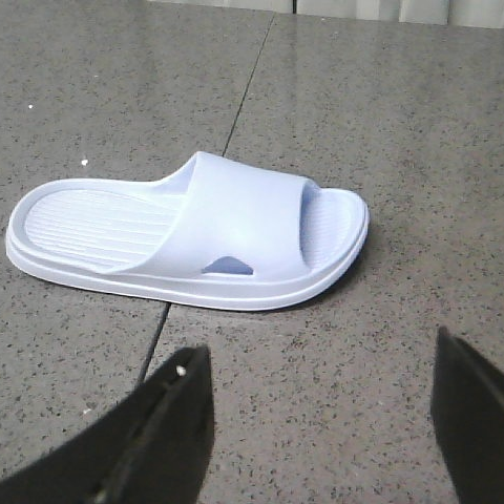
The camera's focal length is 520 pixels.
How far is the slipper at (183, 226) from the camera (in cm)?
34.7
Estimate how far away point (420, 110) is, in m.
0.51
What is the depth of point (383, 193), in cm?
41.8
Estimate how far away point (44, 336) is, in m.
0.31
